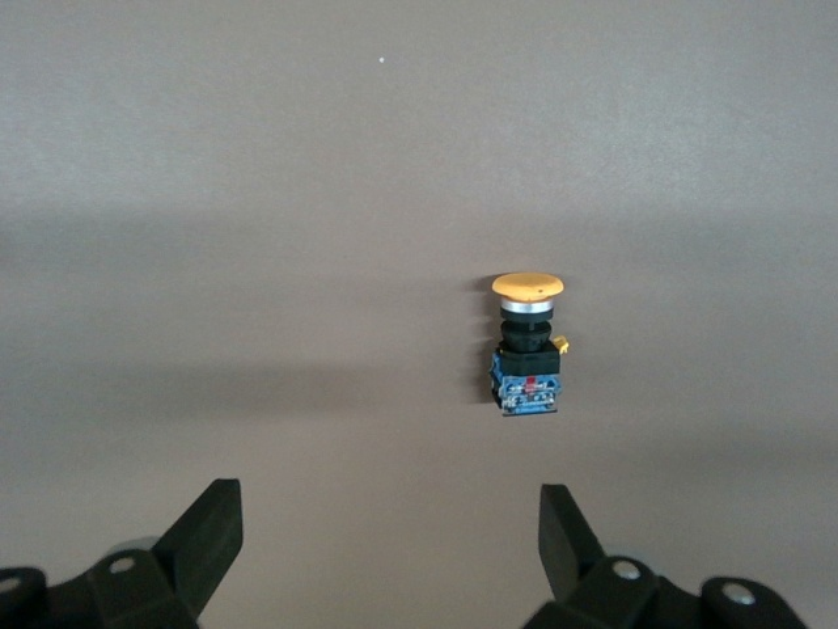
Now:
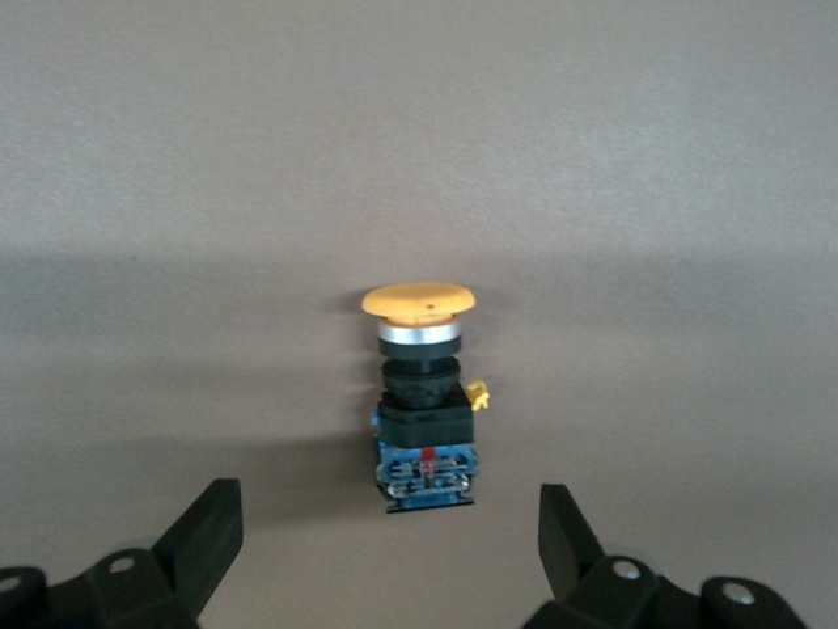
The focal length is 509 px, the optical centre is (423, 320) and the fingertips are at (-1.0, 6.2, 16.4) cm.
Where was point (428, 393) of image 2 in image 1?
[533, 343]
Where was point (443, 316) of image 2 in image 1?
[545, 296]
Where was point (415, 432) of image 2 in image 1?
[523, 366]
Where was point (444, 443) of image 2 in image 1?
[541, 373]
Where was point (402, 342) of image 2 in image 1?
[517, 311]
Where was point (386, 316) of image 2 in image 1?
[509, 295]
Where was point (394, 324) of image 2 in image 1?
[513, 300]
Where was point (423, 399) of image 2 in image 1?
[529, 346]
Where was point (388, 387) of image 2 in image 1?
[505, 338]
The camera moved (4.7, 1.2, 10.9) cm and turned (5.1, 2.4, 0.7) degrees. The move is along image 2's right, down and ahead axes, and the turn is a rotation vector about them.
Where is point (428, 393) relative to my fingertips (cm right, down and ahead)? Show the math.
Match in image 1: (533, 343)
Lens distortion: small
With the camera's turn undone = (533, 343) rotated by (-5.1, -2.4, -0.7) degrees = (512, 387)
Disparity in x = 512 - 428 = 84 px
Pixels from centre = 512 - 423 = 89 px
Depth = (focal length * move right - pixels from centre * move ahead) / disparity = (509 * 4.7 - 89 * 10.9) / 84 = (2392.3 - 970.1) / 84 = 1422.2 / 84 = 16.9 cm
Right of the camera = (x - centre x) * depth / focal length = (428 - 423) * 16.9 / 509 = 0.2 cm
Down from the camera = (y - centre y) * depth / focal length = (393 - 320) * 16.9 / 509 = 2.4 cm
From the fingertips = (right, down, depth) - fingertips = (0.2, 2.4, 16.9) - (-1.0, 6.2, 16.4) = (1.2, -3.8, 0.5) cm
Is that point where the fingertips would close? no
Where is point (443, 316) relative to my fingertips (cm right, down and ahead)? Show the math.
Match in image 1: (545, 296)
Lens distortion: small
With the camera's turn undone = (545, 296) rotated by (-5.1, -2.4, -0.7) degrees = (523, 340)
Disparity in x = 523 - 443 = 80 px
Pixels from centre = 523 - 423 = 100 px
Depth = (focal length * move right - pixels from centre * move ahead) / disparity = (509 * 4.7 - 100 * 10.9) / 80 = (2392.3 - 1090) / 80 = 1302.3 / 80 = 16.3 cm
Right of the camera = (x - centre x) * depth / focal length = (443 - 423) * 16.3 / 509 = 0.6 cm
Down from the camera = (y - centre y) * depth / focal length = (316 - 320) * 16.3 / 509 = -0.1 cm
From the fingertips = (right, down, depth) - fingertips = (0.6, -0.1, 16.3) - (-1.0, 6.2, 16.4) = (1.6, -6.3, -0.1) cm
Is that point where the fingertips would close? no
